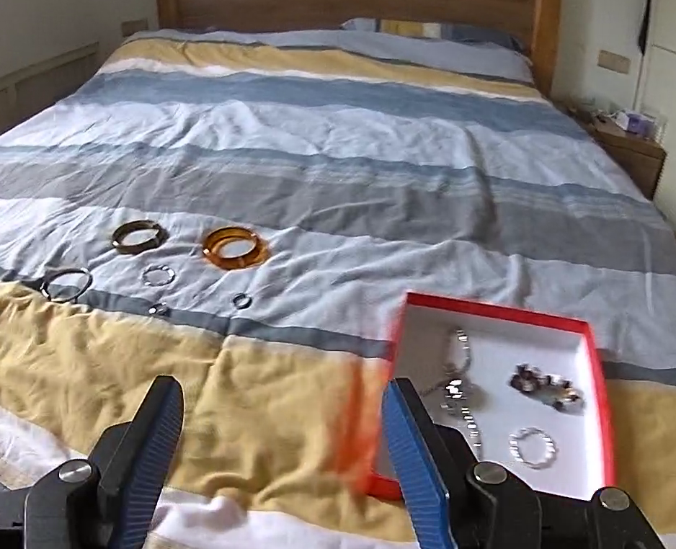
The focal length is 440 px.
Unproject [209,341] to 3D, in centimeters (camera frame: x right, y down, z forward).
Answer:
(-12.7, 6.7, 42.6)

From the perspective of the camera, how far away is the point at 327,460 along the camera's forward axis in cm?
32.8

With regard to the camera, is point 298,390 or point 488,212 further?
point 488,212

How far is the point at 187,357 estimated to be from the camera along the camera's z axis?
40.6 cm

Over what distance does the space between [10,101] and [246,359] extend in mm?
1896

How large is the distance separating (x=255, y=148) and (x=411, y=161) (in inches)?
11.62

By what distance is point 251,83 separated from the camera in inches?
49.50

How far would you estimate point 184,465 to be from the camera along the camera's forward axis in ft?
1.031

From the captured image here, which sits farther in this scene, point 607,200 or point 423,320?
point 607,200

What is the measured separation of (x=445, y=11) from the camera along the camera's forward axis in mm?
1613

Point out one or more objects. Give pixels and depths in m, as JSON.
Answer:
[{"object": "bed", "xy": [100, 380], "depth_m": 0.363}]

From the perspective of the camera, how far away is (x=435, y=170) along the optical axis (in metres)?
0.757

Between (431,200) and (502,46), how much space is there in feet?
4.297

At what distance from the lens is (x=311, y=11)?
1.701 m

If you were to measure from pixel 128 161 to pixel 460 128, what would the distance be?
72.2 centimetres

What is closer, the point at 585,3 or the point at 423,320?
the point at 423,320

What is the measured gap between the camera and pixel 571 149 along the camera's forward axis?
91.8 centimetres

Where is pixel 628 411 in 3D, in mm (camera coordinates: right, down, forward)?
(294, 133, 360)
